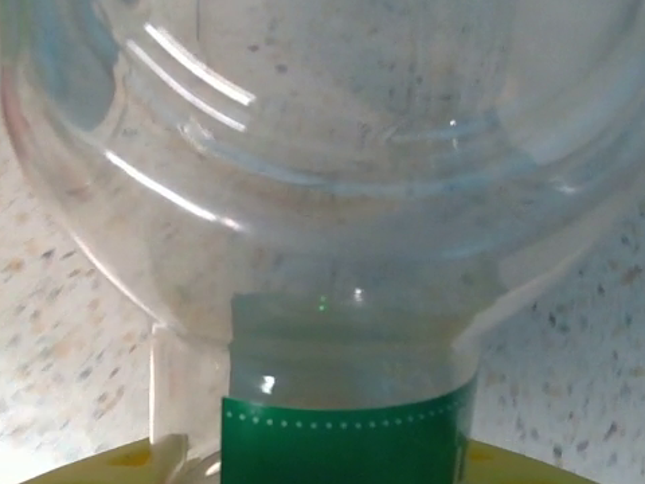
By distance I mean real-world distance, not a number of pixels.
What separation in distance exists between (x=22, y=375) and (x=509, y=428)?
13.1 cm

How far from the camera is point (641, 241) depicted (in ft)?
0.48

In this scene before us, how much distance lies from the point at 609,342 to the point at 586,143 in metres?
0.05

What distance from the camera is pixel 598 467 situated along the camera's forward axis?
0.477ft

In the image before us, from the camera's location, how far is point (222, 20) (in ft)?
0.44

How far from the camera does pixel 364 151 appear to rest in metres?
0.14

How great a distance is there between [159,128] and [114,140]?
1.2cm

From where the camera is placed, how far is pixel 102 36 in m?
0.13

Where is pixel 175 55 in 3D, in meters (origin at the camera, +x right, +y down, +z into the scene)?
(-0.037, -0.047, 0.133)

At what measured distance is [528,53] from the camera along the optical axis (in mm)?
141

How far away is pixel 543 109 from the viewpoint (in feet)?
0.46

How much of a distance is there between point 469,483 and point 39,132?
0.412 feet

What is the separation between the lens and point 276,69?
135 millimetres

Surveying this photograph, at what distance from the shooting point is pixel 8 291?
13.1 centimetres

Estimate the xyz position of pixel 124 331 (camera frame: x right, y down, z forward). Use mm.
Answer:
(-52, 23, 133)

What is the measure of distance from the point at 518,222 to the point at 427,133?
33 millimetres

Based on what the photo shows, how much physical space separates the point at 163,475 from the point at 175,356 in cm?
6.7

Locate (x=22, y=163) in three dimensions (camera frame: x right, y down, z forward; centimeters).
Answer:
(-7.7, -2.0, 13.0)
